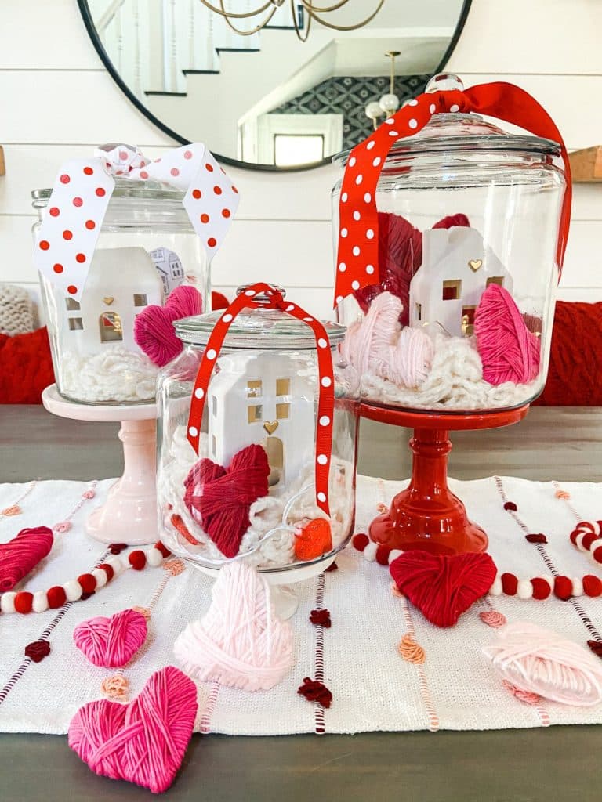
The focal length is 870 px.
Q: From where this photo was taken, how far away is the glass jar lid at 461,133, in centimetres? Digits only.
A: 74.6
Q: Is the white cake stand at 136,475 at a shallower depth than the white ceramic house at 262,412? True or false?
A: False.
Q: what is distance of the large glass jar at 458,269 to the camera
Measure in centimetres. Digits only.
A: 75.3
Q: Seen from the camera, which is farther off, the red polka dot ribbon at 408,124 or the red cake stand at 429,482?
A: red cake stand
Q: For this photo, is the point at 197,184 or the point at 197,550 closer to the camera?
A: point at 197,550
Q: Could you estimate how far the point at 451,255 is from the camera, in centimetres? Digits only.
A: 75.3
Q: Next, the distance between the white ceramic house at 262,412 and the red cake stand at 429,482. Measure in centimetres. Digits only.
A: 24.5
Q: How far is the white cake stand at 136,475 located from the red polka dot ribbon at 408,124, in centimetres? Digits only.
A: 43.4
